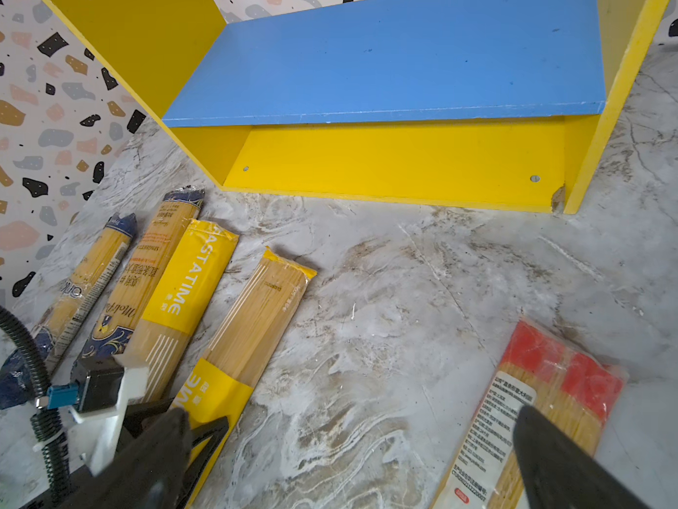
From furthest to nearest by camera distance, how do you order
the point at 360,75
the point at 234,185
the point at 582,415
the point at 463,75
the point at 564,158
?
the point at 234,185, the point at 564,158, the point at 360,75, the point at 463,75, the point at 582,415

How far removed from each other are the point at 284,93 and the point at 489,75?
220mm

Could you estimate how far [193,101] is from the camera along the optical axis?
0.433m

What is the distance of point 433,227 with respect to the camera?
0.399 metres

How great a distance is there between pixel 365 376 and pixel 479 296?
0.471 feet

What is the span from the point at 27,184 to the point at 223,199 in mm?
424

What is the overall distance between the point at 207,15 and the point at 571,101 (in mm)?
494

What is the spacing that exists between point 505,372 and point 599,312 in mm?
111

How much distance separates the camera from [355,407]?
1.117 feet

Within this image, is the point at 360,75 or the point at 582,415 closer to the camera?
the point at 582,415

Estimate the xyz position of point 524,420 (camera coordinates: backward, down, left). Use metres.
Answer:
(-0.090, 0.042, -0.051)

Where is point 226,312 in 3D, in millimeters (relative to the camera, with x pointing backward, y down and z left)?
(-444, 71, 146)

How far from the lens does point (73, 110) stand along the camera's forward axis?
69.9 centimetres

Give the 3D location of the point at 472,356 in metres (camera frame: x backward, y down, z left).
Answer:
(-0.324, 0.093, -0.131)

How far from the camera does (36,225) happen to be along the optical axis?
0.676 metres

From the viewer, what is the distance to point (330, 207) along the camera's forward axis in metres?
0.467

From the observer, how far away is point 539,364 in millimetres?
278

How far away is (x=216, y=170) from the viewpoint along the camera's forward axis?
0.531 meters

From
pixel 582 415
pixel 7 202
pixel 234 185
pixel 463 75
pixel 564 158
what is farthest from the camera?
pixel 7 202

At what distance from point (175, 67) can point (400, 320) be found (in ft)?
1.405

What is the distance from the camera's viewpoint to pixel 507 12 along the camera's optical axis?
1.033ft

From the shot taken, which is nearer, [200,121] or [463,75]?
[463,75]

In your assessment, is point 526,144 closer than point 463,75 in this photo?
No
